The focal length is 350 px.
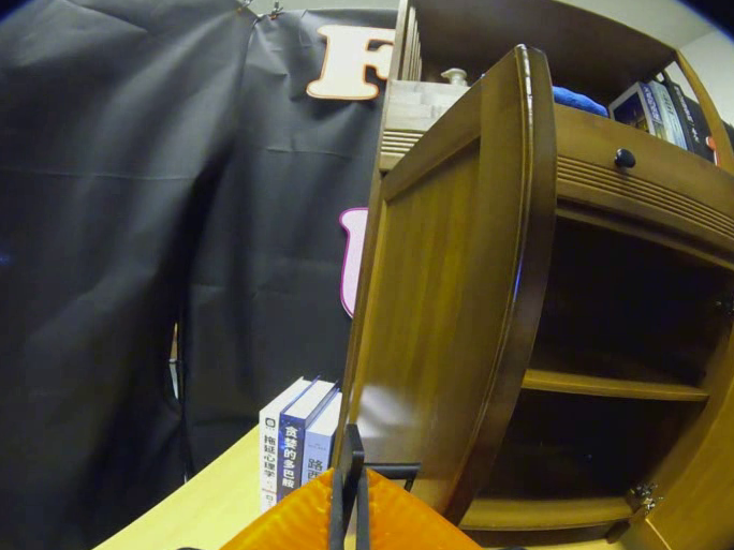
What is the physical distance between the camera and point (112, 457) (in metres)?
0.422

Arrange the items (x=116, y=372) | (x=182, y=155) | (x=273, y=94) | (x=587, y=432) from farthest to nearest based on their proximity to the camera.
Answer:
(x=273, y=94) → (x=587, y=432) → (x=182, y=155) → (x=116, y=372)

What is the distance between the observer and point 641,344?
0.521 meters

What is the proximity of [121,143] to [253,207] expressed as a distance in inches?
13.16

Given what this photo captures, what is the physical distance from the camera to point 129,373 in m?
0.462

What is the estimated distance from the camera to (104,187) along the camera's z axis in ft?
1.292

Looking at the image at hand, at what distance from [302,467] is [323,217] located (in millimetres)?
561

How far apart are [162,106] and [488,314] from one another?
25.36 inches

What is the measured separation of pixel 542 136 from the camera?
0.101m

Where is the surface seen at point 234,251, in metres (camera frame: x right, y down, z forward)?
(-0.276, -0.061, 0.680)

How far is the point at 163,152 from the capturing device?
1.571 feet

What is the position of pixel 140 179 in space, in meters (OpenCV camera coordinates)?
(-0.358, -0.187, 0.446)

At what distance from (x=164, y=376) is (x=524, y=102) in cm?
75.5

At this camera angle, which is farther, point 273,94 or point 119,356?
point 273,94

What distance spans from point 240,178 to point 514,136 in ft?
2.213

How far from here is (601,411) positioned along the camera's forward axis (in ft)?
1.917

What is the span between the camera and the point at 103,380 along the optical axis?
40.6cm

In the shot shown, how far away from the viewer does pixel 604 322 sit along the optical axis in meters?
0.583

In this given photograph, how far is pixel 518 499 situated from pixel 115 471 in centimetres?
75.0

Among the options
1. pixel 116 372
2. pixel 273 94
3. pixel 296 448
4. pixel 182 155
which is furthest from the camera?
pixel 273 94

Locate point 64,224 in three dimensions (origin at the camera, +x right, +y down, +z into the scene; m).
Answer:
(-0.424, -0.100, 0.343)

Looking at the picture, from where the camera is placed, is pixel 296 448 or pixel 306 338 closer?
pixel 296 448

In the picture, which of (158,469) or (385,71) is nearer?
(158,469)
